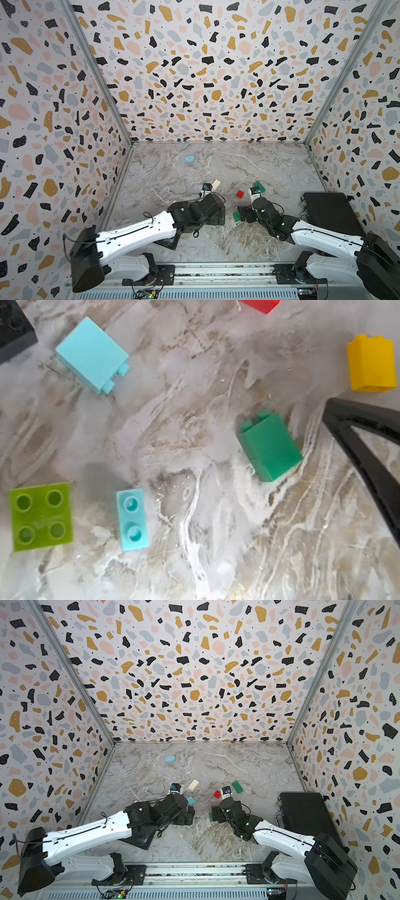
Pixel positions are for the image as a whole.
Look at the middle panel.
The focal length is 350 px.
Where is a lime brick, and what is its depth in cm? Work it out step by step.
Location: (43, 516)
Endpoints: (11, 519), (72, 514)
Size in pixels = sqrt((72 - 11)^2 + (519 - 514)^2) = 61 px
True size: about 3.2 cm
Distance = focal length * true size / size in pixels = 350 * 3.2 / 61 = 18.4 cm
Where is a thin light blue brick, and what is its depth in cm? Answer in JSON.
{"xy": [132, 519], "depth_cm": 20.4}
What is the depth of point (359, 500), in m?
0.282
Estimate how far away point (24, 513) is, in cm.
19.2
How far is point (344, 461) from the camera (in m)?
0.284
